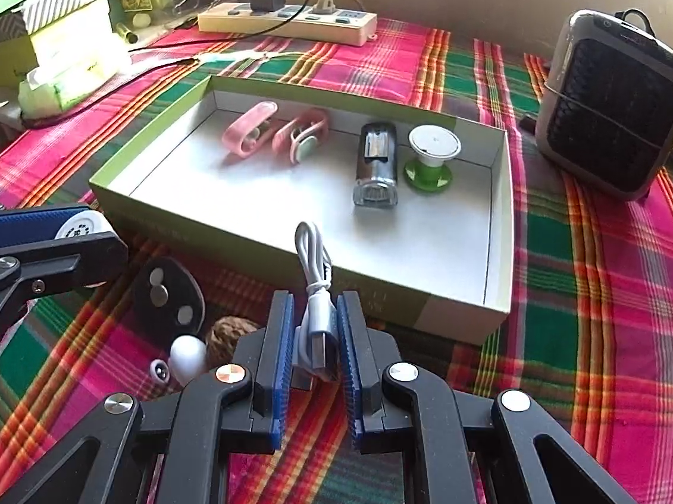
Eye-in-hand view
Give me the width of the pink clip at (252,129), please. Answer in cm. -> 2.7 centimetres
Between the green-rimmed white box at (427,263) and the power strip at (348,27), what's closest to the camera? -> The green-rimmed white box
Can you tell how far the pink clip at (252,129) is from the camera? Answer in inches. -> 9.8 inches
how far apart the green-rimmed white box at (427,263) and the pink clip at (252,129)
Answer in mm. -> 147 millimetres
